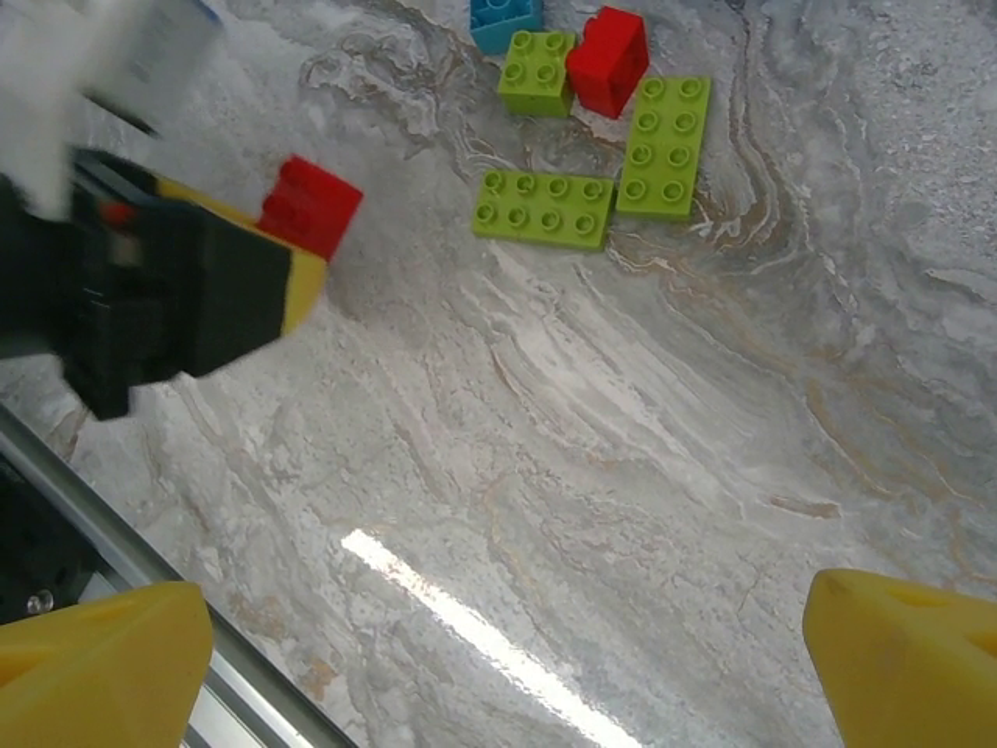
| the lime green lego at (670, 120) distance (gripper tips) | 239 mm |
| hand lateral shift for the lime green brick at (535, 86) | 16 mm to the right |
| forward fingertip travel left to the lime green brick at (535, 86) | 240 mm |
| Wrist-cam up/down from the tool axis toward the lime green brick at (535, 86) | Up |
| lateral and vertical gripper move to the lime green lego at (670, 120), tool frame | 75 mm to the right / 59 mm up |
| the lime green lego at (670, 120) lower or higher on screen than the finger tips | Higher |
